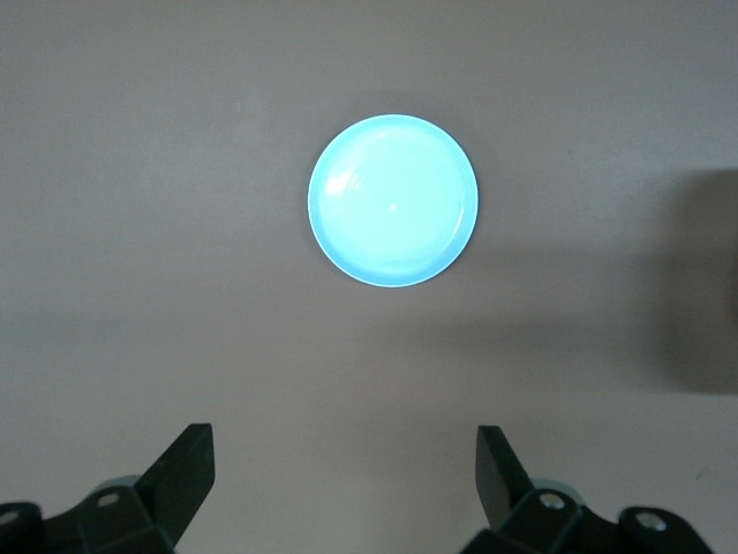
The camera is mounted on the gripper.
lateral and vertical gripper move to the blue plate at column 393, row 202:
right: 3.3 cm, up: 12.1 cm
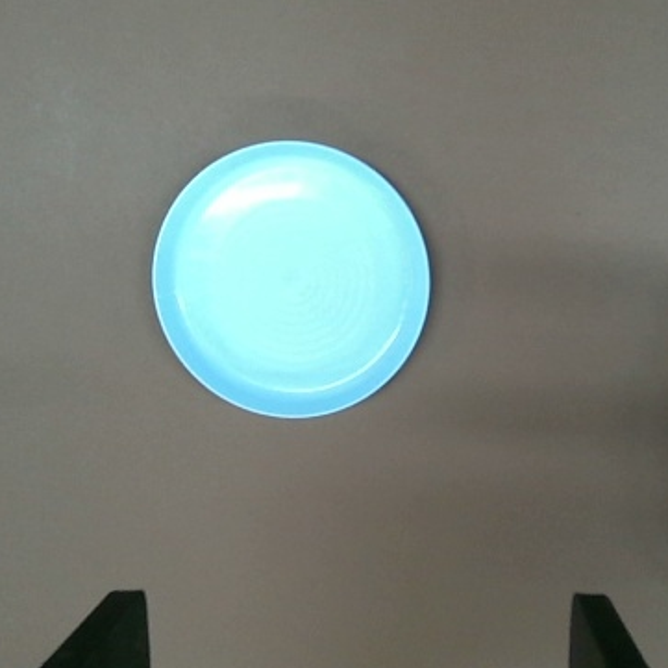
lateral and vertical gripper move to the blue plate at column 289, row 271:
left: 6.8 cm, up: 9.6 cm
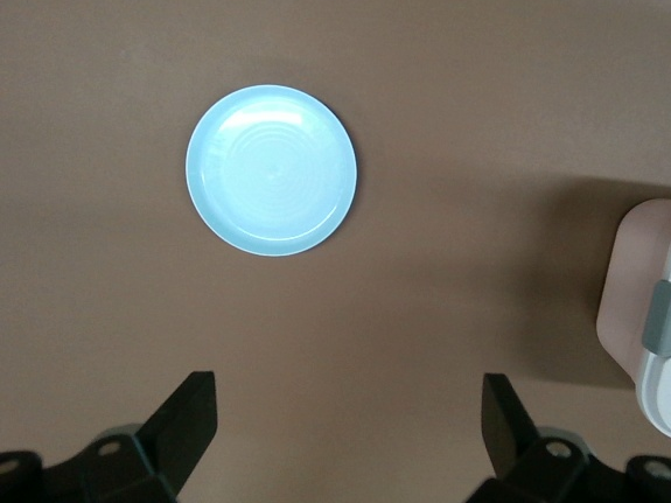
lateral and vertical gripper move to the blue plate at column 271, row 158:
left: 10.7 cm, up: 10.9 cm
